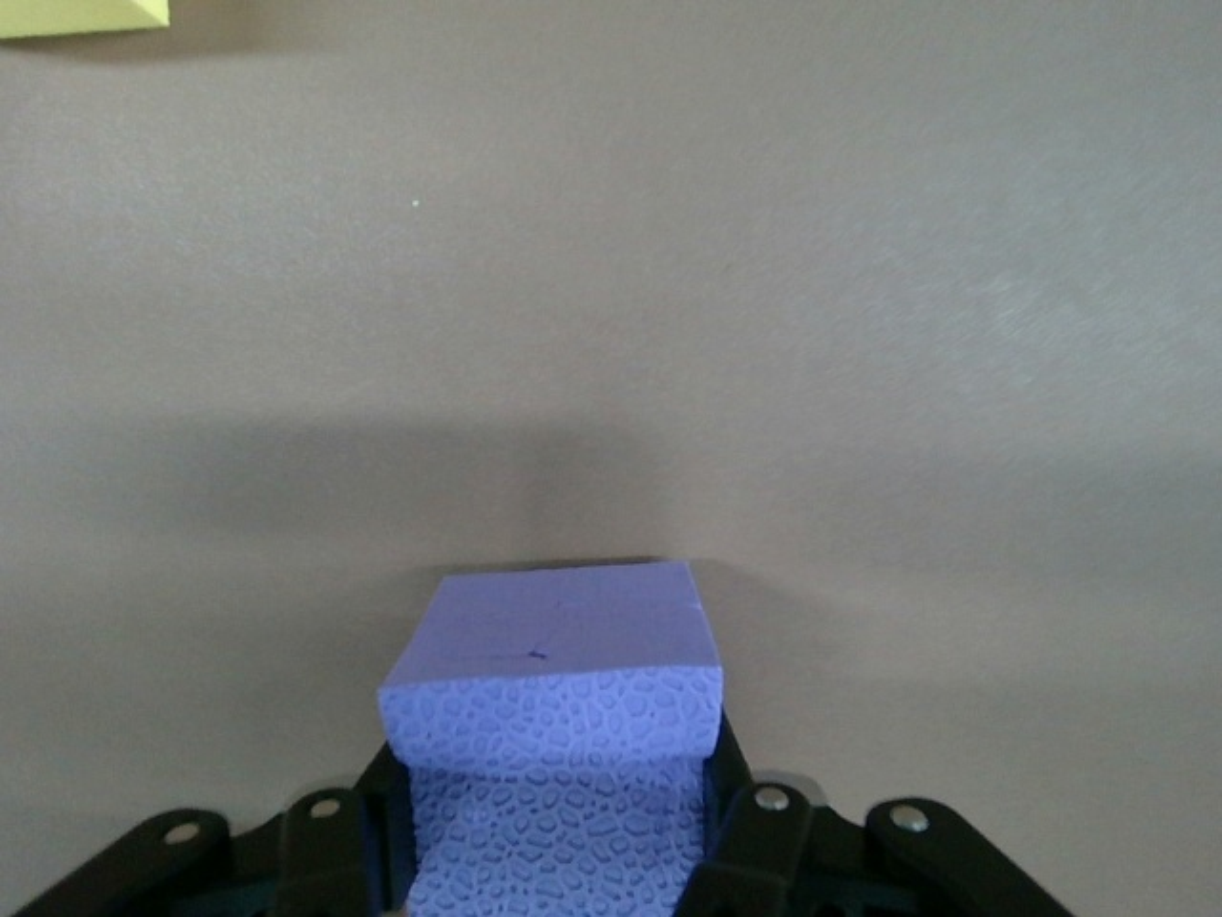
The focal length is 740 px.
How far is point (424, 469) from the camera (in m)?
0.197
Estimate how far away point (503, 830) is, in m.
0.126
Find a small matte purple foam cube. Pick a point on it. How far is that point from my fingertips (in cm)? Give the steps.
Where the fingertips would meet: at (567, 730), depth ≈ 16.4 cm
Small matte purple foam cube: at (583, 667), depth ≈ 12.8 cm
Ahead = object depth - fingertip depth = 12.8 - 16.4 = -3.6 cm
Right of the fingertips ≈ 0.5 cm
Down from the fingertips ≈ -2.4 cm
Straight-line distance = √(ahead² + right² + down²) = √((-3.6)² + 0.5² + (-2.4)²) = 4.4 cm
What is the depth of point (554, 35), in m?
0.184
